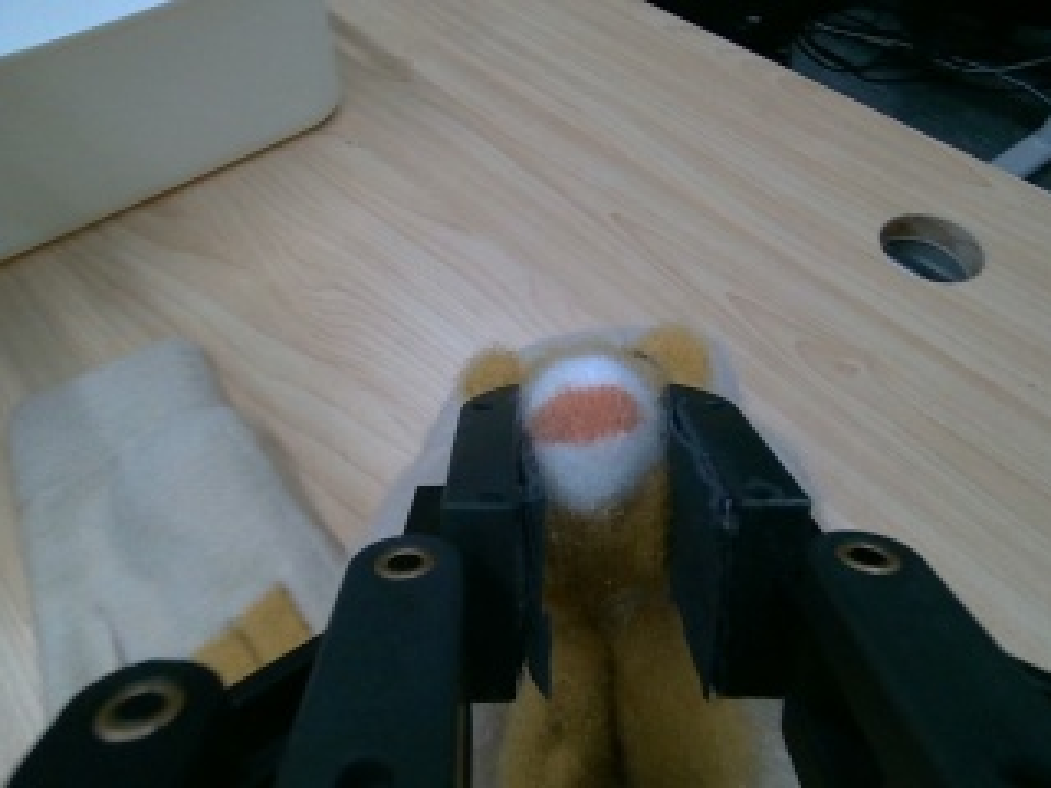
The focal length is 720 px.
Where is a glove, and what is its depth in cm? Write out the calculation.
Position in the image: (162, 513)
Edge pixels: (23, 542), (289, 495)
Size in the image = √((289 - 23)² + (542 - 495)²) = 270 px
Physical size ≈ 9.7 cm
Depth = focal length · physical size / size in the image = 720 · 9.7 / 270 = 25.9 cm
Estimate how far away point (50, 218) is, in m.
0.343
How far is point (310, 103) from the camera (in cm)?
39.6
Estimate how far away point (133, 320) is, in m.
0.324
